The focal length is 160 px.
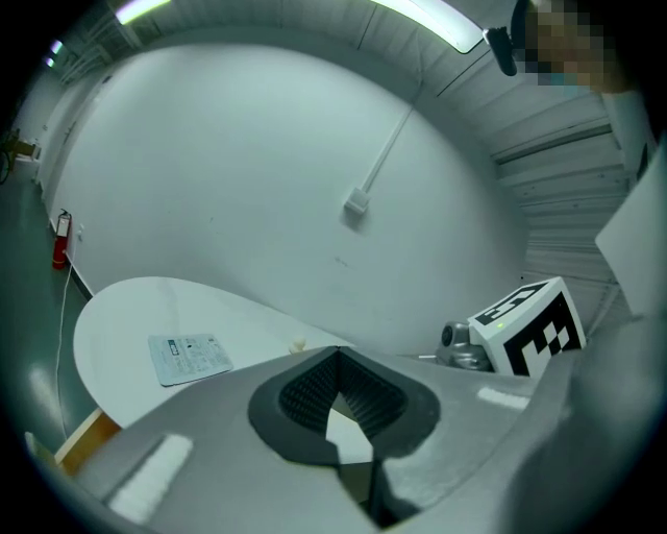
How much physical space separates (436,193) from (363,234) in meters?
0.515

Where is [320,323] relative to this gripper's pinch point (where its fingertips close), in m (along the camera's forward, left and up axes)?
(0.565, 0.072, -0.191)

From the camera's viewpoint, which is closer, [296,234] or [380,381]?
[380,381]

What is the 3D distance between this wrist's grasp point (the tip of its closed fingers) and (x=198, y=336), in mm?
351

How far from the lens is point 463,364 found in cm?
7.5

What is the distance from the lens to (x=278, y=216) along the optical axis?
59.5cm

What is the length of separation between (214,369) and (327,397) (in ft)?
0.888

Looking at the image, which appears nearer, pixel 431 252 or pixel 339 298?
pixel 339 298

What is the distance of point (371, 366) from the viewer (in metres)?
0.077

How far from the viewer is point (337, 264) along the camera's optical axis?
2.177 feet

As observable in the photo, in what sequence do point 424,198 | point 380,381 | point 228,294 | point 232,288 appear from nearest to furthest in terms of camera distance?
point 380,381, point 228,294, point 232,288, point 424,198

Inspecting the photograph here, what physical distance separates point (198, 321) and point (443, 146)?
1.417 meters

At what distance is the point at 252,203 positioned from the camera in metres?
0.567

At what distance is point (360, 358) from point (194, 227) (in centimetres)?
77.9

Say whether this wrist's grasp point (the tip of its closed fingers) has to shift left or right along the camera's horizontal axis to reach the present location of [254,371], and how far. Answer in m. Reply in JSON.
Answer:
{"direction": "left", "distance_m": 0.048}

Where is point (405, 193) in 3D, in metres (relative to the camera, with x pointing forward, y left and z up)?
(0.696, -0.351, 0.374)

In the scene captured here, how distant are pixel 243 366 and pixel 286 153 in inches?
29.75

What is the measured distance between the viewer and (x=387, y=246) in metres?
0.703

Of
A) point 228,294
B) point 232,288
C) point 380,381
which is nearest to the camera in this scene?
point 380,381

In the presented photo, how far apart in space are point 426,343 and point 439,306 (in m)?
0.244

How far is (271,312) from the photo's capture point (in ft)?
1.922

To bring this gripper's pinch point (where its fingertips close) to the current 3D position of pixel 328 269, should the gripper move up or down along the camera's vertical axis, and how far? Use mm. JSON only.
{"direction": "up", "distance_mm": 50}

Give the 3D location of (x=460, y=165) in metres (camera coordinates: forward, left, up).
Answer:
(0.762, -0.825, 0.684)

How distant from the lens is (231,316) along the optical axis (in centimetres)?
40.9

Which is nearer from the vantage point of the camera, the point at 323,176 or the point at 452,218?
the point at 323,176

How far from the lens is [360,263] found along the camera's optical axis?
0.684m

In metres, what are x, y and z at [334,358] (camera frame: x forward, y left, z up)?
(0.098, 0.001, -0.060)
